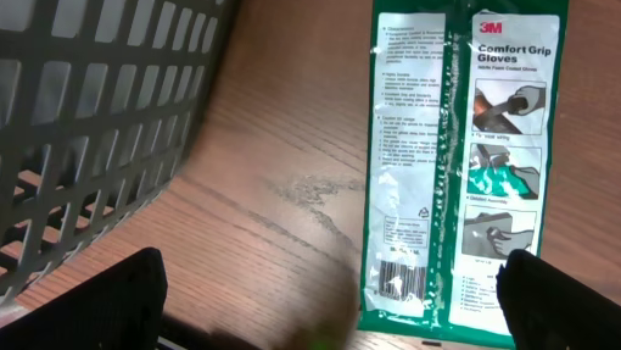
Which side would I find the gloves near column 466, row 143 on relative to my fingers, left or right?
right
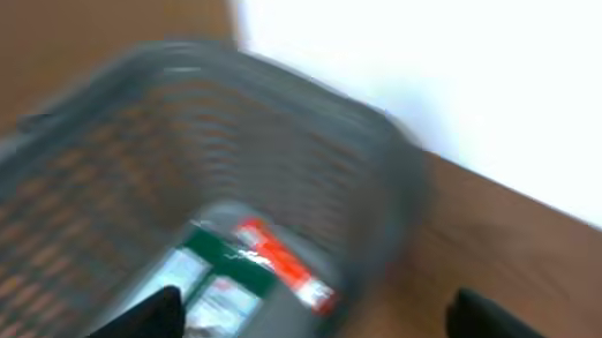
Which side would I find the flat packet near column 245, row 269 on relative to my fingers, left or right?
left
